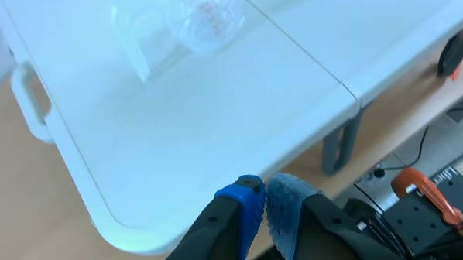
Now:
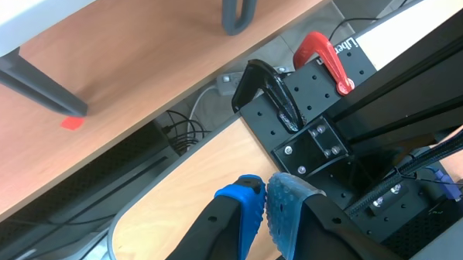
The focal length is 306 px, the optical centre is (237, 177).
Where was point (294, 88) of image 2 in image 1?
[397, 221]
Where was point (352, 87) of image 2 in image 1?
[461, 217]
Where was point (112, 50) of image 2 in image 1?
hidden
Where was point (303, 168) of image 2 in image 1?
out of view
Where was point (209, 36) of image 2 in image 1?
[311, 178]
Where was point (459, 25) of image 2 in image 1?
out of view
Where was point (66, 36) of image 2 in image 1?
hidden
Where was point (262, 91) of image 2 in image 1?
[364, 223]
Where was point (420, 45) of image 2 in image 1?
out of view
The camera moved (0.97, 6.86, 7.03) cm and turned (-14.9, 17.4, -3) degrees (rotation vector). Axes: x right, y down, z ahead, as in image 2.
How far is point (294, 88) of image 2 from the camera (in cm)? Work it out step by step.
Match in image 1: (397, 221)
Lens distortion: small
With the camera's turn undone = (397, 221) rotated by (14.9, -17.4, 3) degrees = (291, 145)
Shift in y = 145 - 88 = 57 px
Pixels from centre = 145 - 177 = -32 px
Depth = (focal length × move down - pixels from centre × move ahead) / shift = (306 × 6.86 - (-32) × 7.03) / 57 = (2099.16 - (-224.96)) / 57 = 2324.12 / 57 = 40.8 cm
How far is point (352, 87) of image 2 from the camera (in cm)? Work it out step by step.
Match in image 1: (461, 217)
Lens distortion: small
With the camera's turn undone = (461, 217) rotated by (14.9, -17.4, 3) degrees = (340, 144)
Shift in y = 144 - 87 = 57 px
Pixels from centre = 144 - 177 = -33 px
Depth = (focal length × move down - pixels from centre × move ahead) / shift = (306 × 6.86 - (-33) × 7.03) / 57 = (2099.16 - (-231.99)) / 57 = 2331.15 / 57 = 40.9 cm
